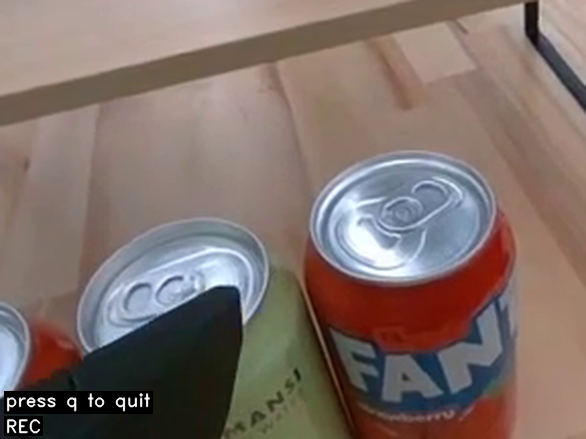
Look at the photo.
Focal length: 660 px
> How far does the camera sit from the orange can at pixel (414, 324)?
about 17.8 centimeters
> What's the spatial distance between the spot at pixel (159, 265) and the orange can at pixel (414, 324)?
about 7.9 centimeters
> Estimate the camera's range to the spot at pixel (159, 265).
about 20.6 centimeters
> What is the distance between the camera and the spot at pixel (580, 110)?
about 38.7 centimeters
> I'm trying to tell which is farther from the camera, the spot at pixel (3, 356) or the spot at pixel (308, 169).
the spot at pixel (308, 169)
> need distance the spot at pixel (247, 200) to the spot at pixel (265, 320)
about 22.1 centimeters
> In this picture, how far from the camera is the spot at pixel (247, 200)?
about 40.1 centimeters
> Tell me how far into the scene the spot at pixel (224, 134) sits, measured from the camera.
about 45.4 centimeters
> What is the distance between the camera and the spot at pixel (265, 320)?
about 18.4 centimeters
